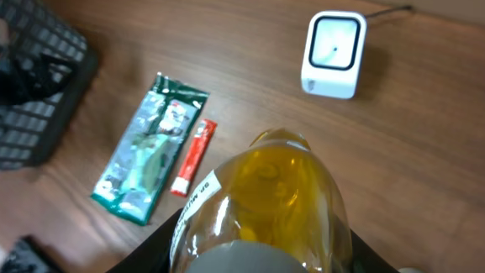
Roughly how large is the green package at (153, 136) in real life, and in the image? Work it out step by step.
Physical size ≈ 29.4 cm
Opposite edges: (116, 214), (180, 82)
Apparent size = √((180 − 116)² + (214 − 82)²) = 147 px
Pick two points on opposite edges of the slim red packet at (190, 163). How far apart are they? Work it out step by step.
Physical size ≈ 15.2 cm
Opposite edges: (177, 194), (209, 120)
Apparent size = √((209 − 177)² + (194 − 120)²) = 81 px
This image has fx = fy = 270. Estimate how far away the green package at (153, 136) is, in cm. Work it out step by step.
Depth = focal length × physical size / apparent size = 270 × 29.4 / 147 = 54.0 cm
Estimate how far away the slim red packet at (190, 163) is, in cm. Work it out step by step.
Depth = focal length × physical size / apparent size = 270 × 15.2 / 81 = 50.7 cm
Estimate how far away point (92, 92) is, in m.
0.656
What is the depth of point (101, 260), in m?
0.523
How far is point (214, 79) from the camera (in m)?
0.567
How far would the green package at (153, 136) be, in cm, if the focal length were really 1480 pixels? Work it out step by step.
Depth = focal length × physical size / apparent size = 1480 × 29.4 / 147 = 296.0 cm
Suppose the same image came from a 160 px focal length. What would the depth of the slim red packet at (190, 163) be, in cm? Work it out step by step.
Depth = focal length × physical size / apparent size = 160 × 15.2 / 81 = 30.0 cm
